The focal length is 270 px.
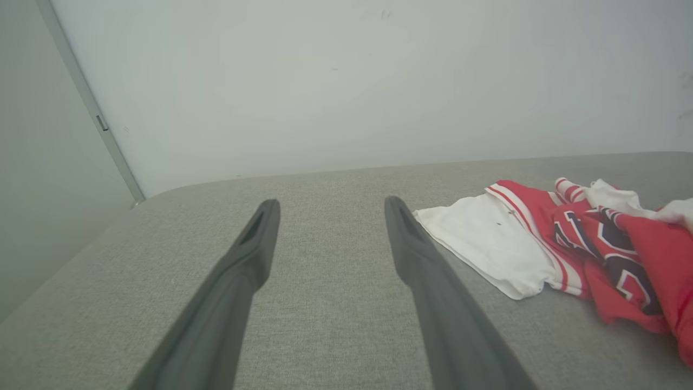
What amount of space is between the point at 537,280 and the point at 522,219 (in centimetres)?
7.8

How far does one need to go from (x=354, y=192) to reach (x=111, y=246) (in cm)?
33.6

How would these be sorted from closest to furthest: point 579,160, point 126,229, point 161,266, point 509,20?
point 161,266
point 126,229
point 579,160
point 509,20

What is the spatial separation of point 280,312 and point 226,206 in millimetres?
221

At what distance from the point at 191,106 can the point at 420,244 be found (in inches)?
26.08

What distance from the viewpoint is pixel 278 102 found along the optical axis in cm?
59.0

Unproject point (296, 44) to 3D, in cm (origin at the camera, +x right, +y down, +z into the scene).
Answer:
(-9.4, -29.0, 53.6)

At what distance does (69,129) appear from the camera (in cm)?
52.0

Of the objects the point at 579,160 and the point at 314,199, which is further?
the point at 579,160

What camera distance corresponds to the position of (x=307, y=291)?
24.4cm

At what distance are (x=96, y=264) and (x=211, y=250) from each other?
15.4 centimetres

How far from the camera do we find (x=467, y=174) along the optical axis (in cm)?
42.0

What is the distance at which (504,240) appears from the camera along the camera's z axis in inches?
10.50

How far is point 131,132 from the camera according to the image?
2.049 feet

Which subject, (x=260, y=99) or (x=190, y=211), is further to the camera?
(x=260, y=99)

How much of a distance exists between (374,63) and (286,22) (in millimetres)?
191

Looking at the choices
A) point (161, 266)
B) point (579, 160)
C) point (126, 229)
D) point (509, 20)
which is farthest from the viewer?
point (509, 20)

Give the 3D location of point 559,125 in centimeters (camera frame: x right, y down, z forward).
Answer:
(50.6, -14.4, 60.7)

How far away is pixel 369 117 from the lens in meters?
0.603

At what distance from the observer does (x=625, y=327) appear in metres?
0.189

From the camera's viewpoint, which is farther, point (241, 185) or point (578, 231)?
point (241, 185)

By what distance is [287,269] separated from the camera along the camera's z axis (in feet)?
0.882

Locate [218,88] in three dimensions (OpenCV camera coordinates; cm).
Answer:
(-27.0, -21.6, 57.6)
